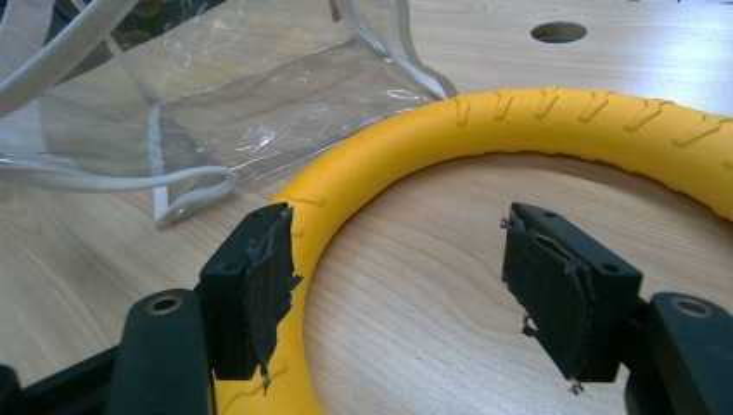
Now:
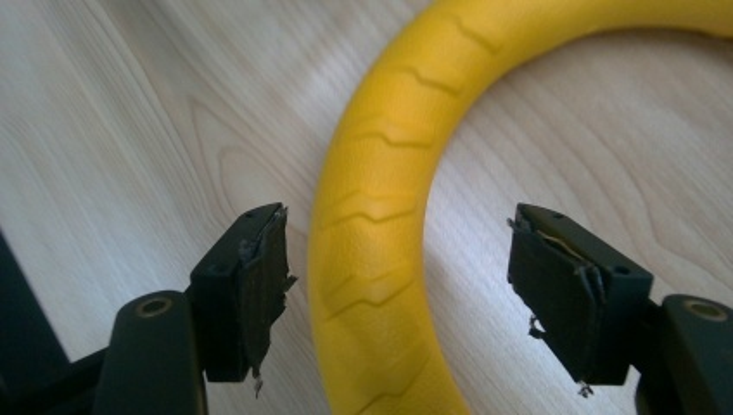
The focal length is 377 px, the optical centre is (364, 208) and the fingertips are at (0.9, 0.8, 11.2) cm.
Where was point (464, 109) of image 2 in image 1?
[325, 240]
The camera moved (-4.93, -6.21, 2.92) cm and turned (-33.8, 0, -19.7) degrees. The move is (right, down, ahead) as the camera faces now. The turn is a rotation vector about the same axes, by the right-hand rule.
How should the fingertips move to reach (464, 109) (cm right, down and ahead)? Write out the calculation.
Match in image 1: (325, 240)
Lens distortion: small
With the camera's turn undone = (325, 240) rotated by (33.8, 0, 19.7) degrees = (352, -14)
Parallax in y = -14 − 109 = -123 px
Pixels from centre = -14 − 208 = -222 px
Depth = (focal length × move down − pixels from centre × move ahead) ÷ parallax = (377 × (-6.21) − (-222) × 2.92) ÷ (-123) = (-2341.17 − (-648.24)) ÷ (-123) = -1692.93 ÷ (-123) = 13.8 cm
Right of the camera = (x − centre x) × depth ÷ focal length = (464 − 364) × 13.8 ÷ 377 = 3.7 cm
Down from the camera = (y − centre y) × depth ÷ focal length = (109 − 208) × 13.8 ÷ 377 = -3.6 cm
From the fingertips = (right, down, depth) − fingertips = (3.7, -3.6, 13.8) − (0.9, 0.8, 11.2) = (2.8, -4.4, 2.6) cm
Between the fingers? no
